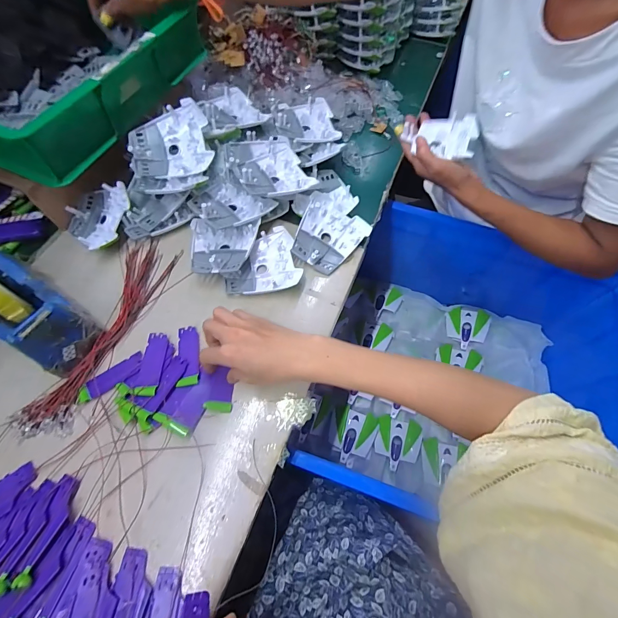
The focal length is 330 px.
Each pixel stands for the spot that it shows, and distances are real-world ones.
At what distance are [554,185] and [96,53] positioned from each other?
28.98 inches

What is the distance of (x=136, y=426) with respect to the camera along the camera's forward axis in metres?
0.37

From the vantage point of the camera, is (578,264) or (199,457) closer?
(199,457)

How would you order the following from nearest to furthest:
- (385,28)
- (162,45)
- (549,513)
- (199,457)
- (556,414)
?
(549,513)
(556,414)
(199,457)
(162,45)
(385,28)

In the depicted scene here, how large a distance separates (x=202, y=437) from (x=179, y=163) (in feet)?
1.21

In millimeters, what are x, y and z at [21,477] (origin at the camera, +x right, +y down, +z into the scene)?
(-297, 174, 339)

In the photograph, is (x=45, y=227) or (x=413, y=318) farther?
(x=413, y=318)

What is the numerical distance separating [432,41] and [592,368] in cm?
76.4

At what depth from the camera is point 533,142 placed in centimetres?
45.4

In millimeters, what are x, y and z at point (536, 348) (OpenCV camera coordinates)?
(494, 85, 712)

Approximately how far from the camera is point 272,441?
37.2 centimetres

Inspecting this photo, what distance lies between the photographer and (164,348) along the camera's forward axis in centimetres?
41.4

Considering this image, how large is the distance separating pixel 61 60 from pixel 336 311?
0.55 meters

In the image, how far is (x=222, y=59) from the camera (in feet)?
1.93

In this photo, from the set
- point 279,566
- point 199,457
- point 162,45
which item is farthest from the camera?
point 162,45

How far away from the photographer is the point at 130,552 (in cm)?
32.0

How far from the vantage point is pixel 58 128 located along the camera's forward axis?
40.6 centimetres

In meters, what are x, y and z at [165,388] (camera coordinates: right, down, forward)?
(-0.168, 0.093, 0.384)

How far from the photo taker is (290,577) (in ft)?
1.29

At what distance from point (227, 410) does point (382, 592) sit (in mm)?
261

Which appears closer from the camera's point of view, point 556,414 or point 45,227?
point 556,414

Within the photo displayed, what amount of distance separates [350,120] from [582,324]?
0.60 metres

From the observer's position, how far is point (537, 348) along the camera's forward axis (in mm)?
712
